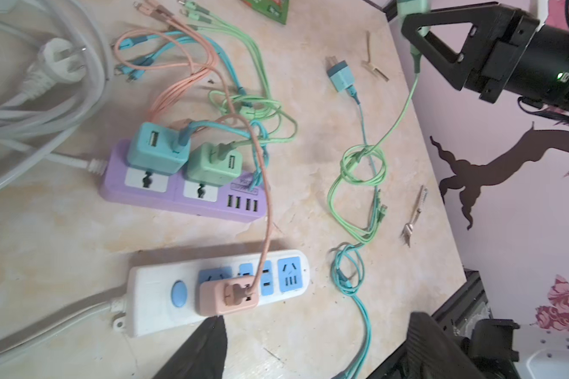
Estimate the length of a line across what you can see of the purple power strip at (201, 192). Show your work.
Actual size ≈ 15.7 cm
Endpoints: (107, 167), (266, 210)
Apparent size = sqrt((266 - 107)^2 + (210 - 167)^2) = 165 px
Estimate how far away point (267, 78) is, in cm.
43.2
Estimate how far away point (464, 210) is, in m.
0.764
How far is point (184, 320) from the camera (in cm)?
25.2
